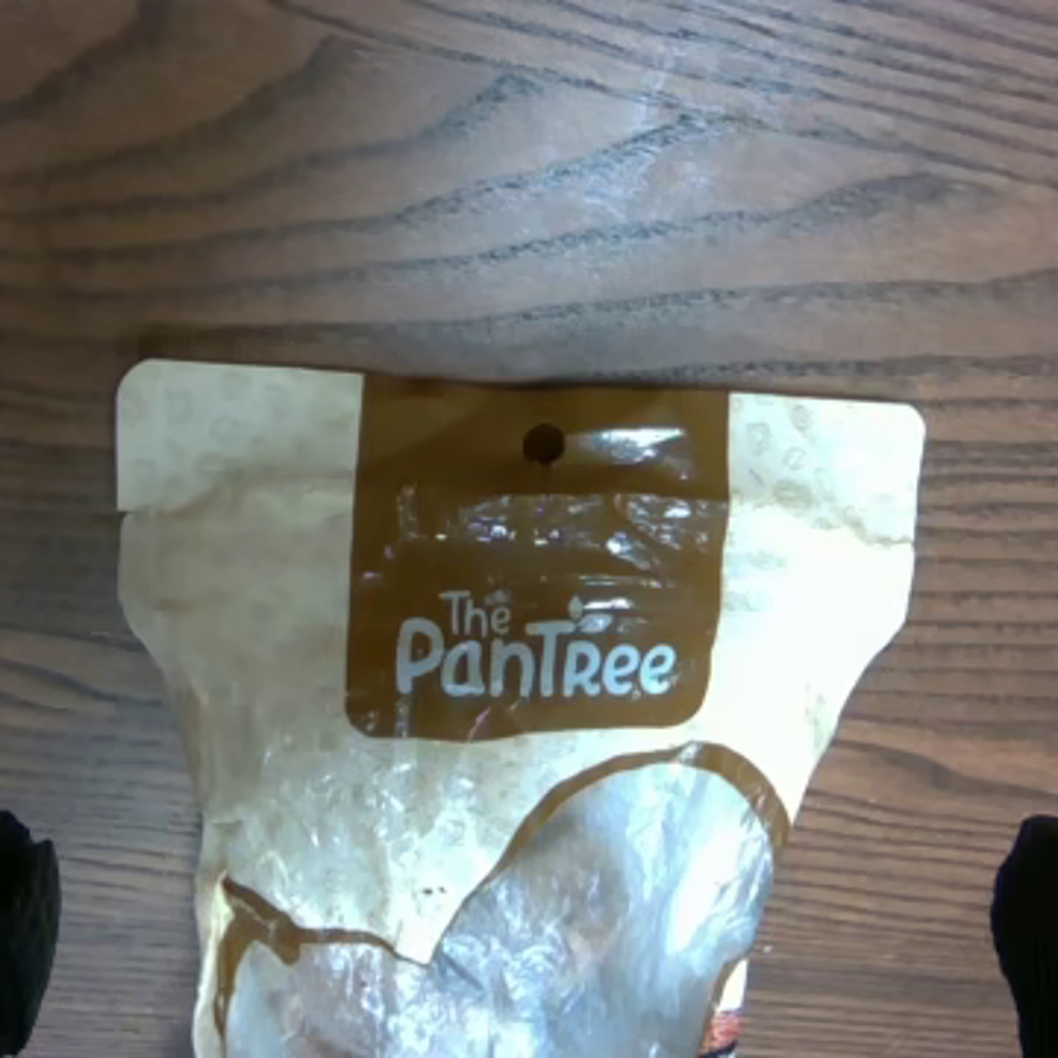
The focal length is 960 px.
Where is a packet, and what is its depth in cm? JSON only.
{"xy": [512, 606], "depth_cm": 17.3}
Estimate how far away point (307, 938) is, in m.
0.191
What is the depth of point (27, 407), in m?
0.180
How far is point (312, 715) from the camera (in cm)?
17.4
